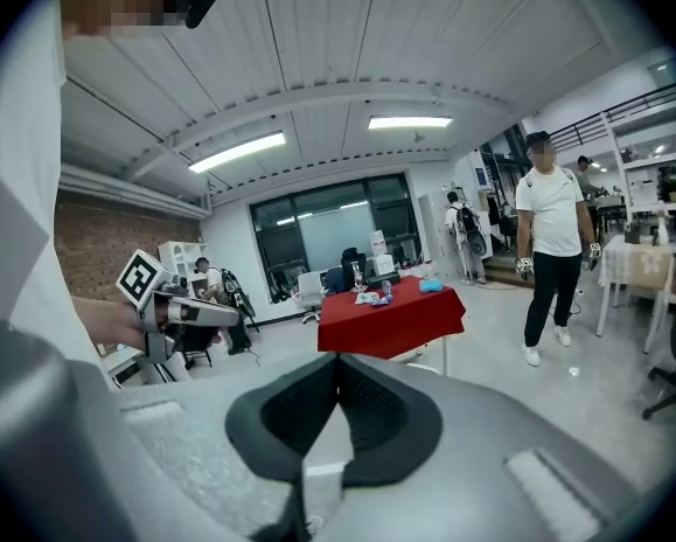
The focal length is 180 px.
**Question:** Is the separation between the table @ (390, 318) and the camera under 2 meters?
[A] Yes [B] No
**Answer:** A

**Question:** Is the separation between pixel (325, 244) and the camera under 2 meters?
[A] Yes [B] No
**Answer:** B

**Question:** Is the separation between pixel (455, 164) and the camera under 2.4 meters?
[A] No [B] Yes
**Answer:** A

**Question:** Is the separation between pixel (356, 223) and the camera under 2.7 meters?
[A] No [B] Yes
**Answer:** A

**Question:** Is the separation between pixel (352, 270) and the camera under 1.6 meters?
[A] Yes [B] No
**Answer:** B

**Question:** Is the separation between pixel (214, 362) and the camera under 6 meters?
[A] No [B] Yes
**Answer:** B

